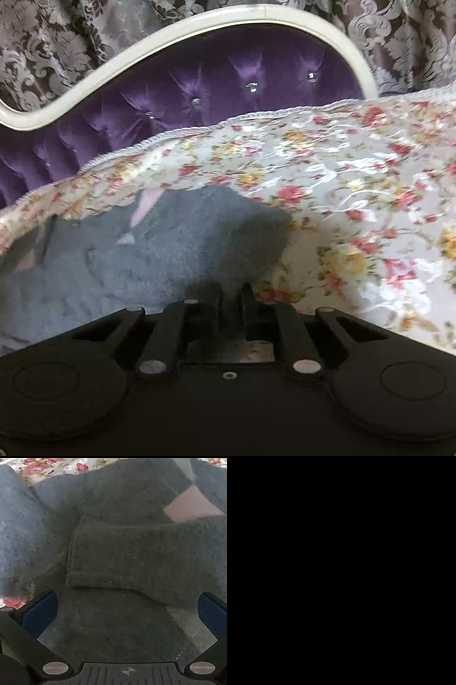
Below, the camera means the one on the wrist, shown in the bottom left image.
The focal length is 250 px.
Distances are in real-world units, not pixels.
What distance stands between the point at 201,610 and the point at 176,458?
213 millimetres

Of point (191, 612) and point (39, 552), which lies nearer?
point (191, 612)

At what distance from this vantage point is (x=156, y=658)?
15.1 centimetres

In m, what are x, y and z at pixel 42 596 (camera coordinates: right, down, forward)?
(-0.037, 0.014, 0.125)

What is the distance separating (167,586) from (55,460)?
0.704ft

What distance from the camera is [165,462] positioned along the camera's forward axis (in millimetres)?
265

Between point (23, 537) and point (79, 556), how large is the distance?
0.05 metres

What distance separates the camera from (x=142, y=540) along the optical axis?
7.55 inches

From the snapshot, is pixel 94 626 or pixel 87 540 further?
pixel 87 540

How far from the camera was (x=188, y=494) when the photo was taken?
23.7 centimetres

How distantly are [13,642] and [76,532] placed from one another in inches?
5.07

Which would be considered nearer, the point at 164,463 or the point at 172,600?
the point at 172,600

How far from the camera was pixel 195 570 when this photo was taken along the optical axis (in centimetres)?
18.5

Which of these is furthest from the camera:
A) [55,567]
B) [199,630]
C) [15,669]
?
[55,567]

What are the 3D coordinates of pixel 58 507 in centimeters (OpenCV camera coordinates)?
(-5.0, -5.7, 21.7)

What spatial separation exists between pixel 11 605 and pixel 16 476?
0.12 m

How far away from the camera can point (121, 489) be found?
0.781 feet

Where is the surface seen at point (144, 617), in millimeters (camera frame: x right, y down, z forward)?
(21, 32, 167)

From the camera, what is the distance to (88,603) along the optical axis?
17.1 centimetres

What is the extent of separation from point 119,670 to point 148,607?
0.11 meters

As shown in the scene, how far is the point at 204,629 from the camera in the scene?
0.16 metres

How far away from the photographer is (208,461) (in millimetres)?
285

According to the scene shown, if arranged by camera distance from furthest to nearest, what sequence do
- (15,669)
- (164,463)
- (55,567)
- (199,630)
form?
1. (164,463)
2. (55,567)
3. (199,630)
4. (15,669)
